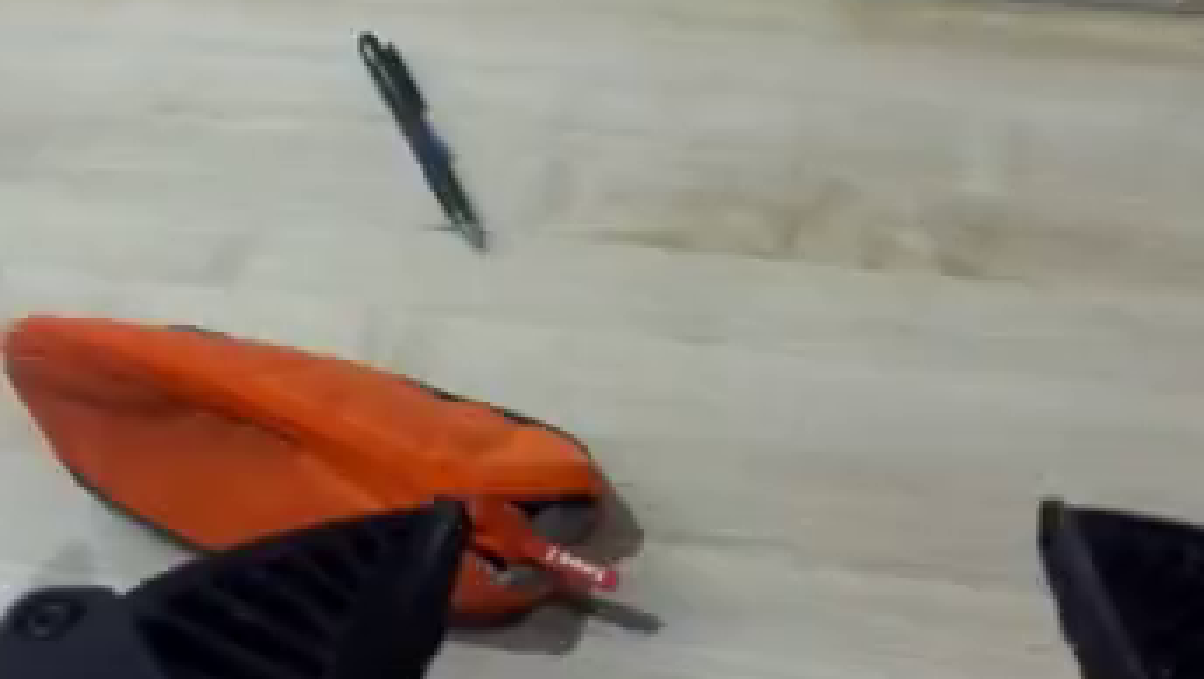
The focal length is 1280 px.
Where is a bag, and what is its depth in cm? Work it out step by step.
Location: (243, 442)
Endpoints: (10, 382), (577, 539)
Apparent span = √((577 − 10)² + (539 − 382)²) = 588 px
Actual span ≈ 22.5 cm
Depth = focal length × actual span / apparent span = 1280 × 22.5 / 588 = 49.0 cm
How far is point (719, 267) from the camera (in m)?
0.558
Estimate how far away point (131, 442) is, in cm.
48.3
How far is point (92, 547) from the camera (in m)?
0.520
